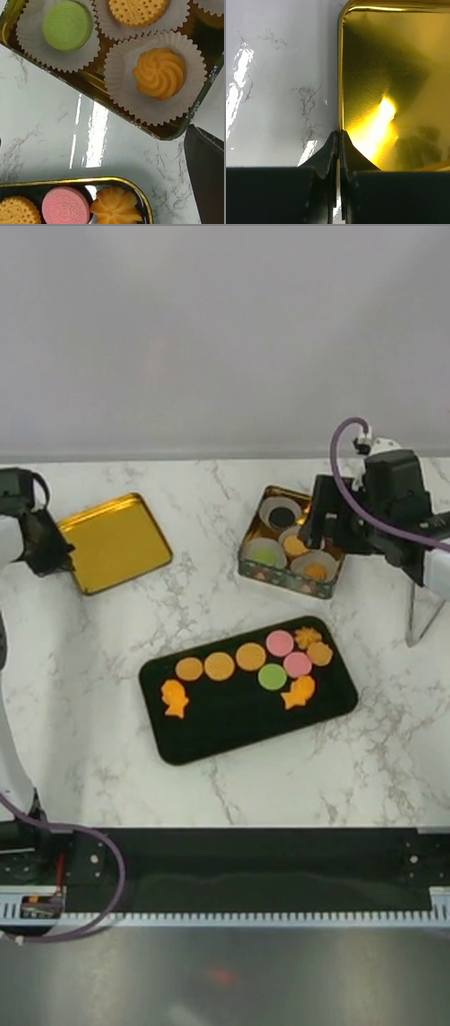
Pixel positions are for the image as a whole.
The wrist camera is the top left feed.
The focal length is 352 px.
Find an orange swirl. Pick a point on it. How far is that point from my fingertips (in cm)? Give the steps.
Where the fingertips would meet: at (90, 136), depth ≈ 14.9 cm
Orange swirl: at (159, 72), depth ≈ 27.5 cm
Forward = object depth − fingertip depth = 27.5 − 14.9 = 12.6 cm
Right of the fingertips ≈ 5.3 cm
Down from the fingertips ≈ -3.3 cm
Straight-line distance = √(forward² + right² + down²) = √(12.6² + 5.3² + (-3.3)²) = 14.1 cm
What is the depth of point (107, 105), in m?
0.266
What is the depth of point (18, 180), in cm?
34.2
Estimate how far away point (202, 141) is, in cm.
12.9
